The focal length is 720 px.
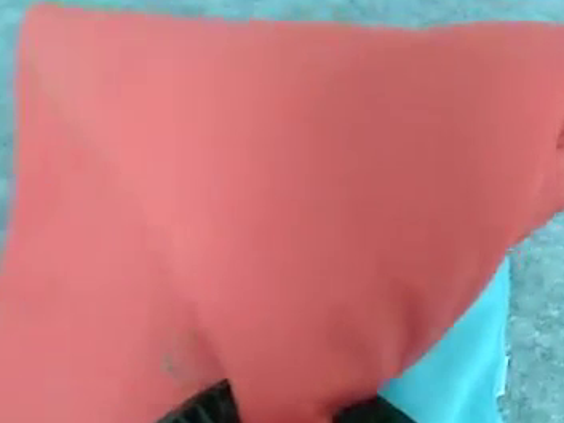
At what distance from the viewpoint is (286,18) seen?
27.3 centimetres

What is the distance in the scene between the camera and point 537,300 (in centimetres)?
26.9

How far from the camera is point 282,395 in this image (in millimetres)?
133

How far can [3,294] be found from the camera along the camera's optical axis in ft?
0.654

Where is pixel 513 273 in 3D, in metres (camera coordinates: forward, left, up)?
(0.269, -0.089, -0.024)

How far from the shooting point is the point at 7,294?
19.8 centimetres

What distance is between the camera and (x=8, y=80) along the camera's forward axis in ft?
0.786

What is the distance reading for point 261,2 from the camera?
0.893 feet

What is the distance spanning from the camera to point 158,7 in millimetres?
260

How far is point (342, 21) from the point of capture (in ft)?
0.916
